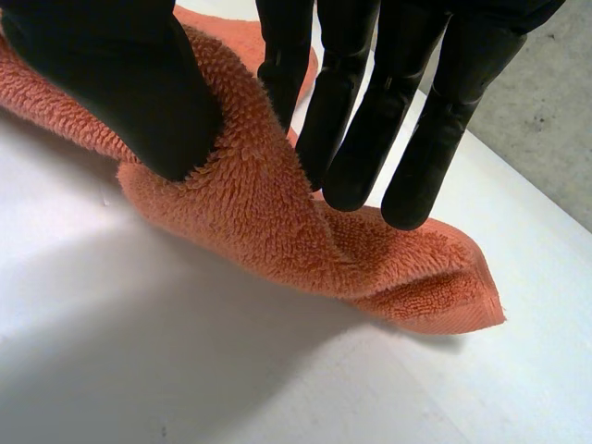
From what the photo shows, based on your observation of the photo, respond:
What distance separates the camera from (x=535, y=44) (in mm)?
536

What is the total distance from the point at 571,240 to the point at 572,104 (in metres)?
0.199

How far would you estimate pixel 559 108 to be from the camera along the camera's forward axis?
0.536m

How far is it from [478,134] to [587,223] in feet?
0.691

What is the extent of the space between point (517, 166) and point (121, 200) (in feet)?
2.041

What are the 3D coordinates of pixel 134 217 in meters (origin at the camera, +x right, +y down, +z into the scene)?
(-0.064, 0.000, 0.147)

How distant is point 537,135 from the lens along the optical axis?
560mm

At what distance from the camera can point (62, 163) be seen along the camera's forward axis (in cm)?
14.7

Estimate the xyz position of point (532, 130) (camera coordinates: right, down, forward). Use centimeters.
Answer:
(37.4, -13.7, 56.3)

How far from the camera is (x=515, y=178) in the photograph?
0.557 meters

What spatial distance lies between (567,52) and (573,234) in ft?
0.855

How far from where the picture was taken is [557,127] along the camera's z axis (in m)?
0.543

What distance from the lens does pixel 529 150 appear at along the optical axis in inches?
22.51

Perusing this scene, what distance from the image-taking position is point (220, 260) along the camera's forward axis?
0.503 ft

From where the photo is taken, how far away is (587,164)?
53.1cm

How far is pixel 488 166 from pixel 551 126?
11.6 centimetres

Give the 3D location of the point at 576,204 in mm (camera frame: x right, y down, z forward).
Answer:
(434, -22, 551)
